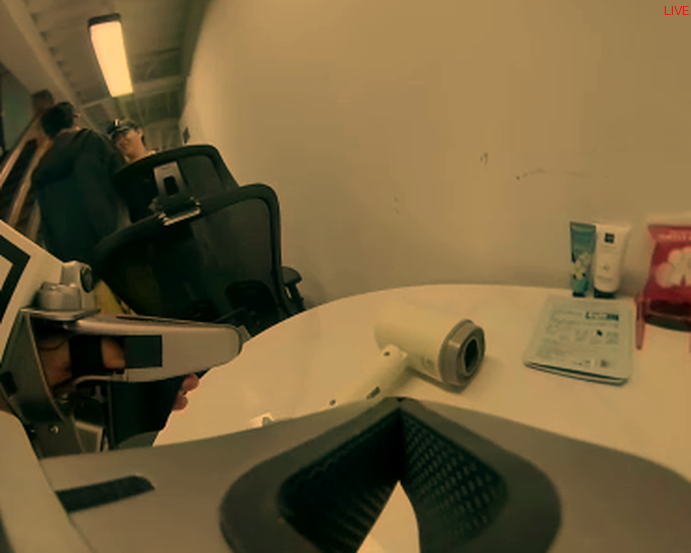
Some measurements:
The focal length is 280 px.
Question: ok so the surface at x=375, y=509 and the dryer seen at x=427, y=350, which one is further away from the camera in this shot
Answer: the dryer seen at x=427, y=350

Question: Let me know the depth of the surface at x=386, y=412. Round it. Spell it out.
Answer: nine centimetres

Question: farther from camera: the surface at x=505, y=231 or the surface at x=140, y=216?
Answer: the surface at x=140, y=216

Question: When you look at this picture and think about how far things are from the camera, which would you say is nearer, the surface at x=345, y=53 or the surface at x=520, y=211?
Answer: the surface at x=520, y=211

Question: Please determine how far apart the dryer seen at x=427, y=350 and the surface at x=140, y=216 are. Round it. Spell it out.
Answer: seventy-four centimetres

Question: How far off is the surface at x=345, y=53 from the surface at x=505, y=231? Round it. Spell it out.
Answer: fifty-three centimetres

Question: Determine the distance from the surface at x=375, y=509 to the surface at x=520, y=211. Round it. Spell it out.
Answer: forty-four centimetres

